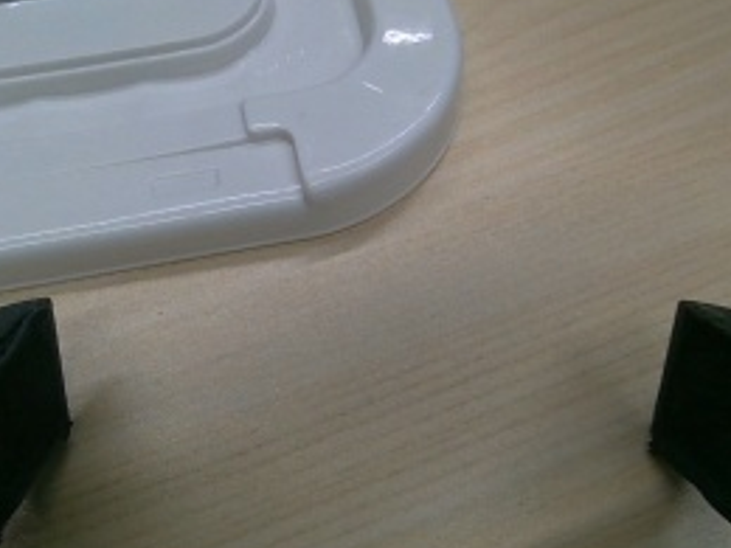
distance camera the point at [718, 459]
The depth is 8.0 centimeters.
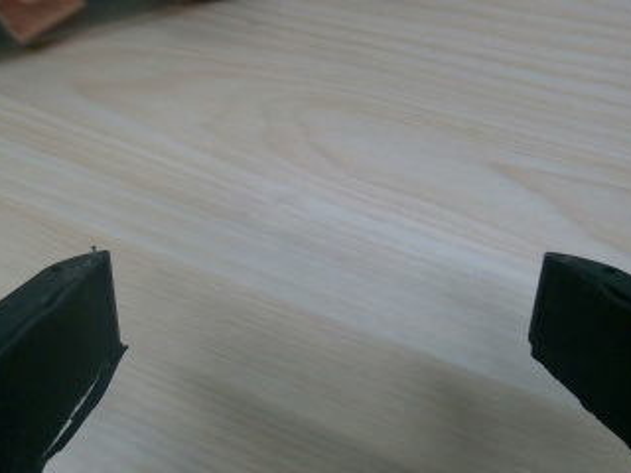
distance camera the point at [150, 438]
The depth is 10.9 centimeters.
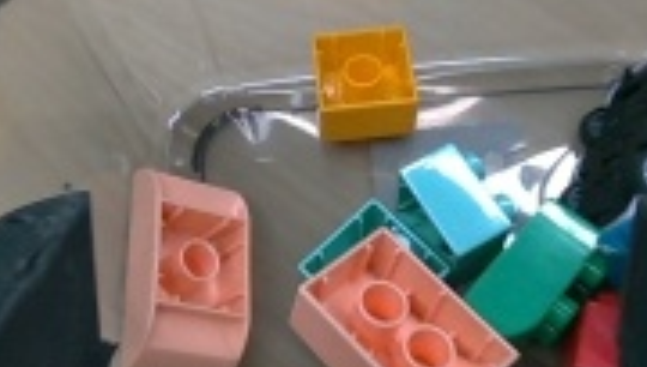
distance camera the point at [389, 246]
The depth is 21.6 centimeters.
